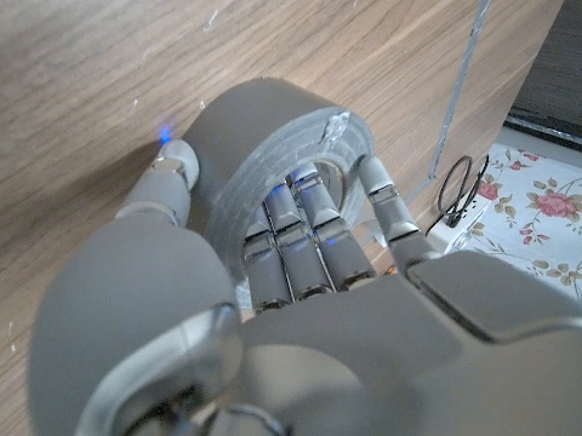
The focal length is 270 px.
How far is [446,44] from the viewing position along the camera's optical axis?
0.261 metres

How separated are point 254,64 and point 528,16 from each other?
0.373 meters

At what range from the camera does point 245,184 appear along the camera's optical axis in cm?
10.7

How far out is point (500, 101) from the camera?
43.5 centimetres

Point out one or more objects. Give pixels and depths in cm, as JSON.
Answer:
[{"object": "tape", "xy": [274, 145], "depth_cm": 10.7}]

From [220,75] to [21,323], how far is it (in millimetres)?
155

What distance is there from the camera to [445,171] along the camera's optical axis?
0.438 m

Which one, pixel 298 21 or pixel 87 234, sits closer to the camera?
pixel 87 234

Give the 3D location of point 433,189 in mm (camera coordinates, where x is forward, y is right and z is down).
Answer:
(445, 216, -39)

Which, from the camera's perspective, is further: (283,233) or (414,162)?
(414,162)

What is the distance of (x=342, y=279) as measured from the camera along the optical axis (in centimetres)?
10.1

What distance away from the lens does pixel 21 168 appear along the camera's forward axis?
9.7cm

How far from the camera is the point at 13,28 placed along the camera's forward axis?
0.081 metres

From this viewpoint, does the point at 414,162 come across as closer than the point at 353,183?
No

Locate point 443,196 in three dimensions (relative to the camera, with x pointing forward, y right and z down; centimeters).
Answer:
(49.2, 25.5, -3.2)

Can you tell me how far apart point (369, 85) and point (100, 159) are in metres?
0.190

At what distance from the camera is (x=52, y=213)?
0.362 ft

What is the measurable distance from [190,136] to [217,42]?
0.136 feet
